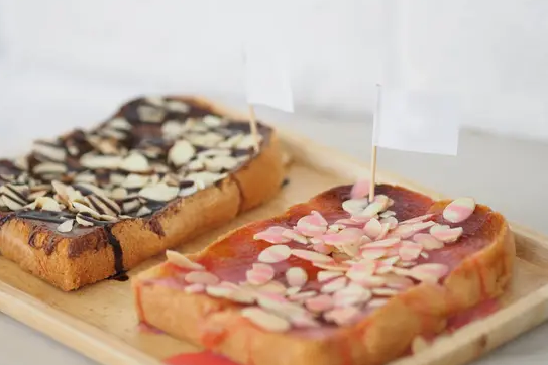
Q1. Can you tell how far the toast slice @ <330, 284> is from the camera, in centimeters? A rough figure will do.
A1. 52 centimeters

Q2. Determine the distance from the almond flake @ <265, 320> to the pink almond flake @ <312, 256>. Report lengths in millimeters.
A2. 50 millimeters

